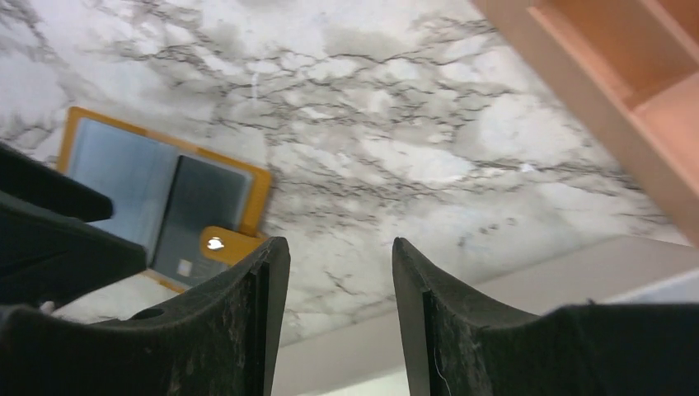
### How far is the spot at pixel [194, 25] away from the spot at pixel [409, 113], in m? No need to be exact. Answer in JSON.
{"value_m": 0.16}

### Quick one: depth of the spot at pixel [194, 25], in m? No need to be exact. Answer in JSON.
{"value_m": 0.25}

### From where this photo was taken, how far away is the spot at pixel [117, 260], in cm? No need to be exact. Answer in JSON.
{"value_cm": 17}

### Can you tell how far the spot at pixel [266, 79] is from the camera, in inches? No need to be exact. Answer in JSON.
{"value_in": 10}

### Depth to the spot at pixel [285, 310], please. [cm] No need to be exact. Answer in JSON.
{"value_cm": 26}

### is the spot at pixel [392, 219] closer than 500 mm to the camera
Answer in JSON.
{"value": true}

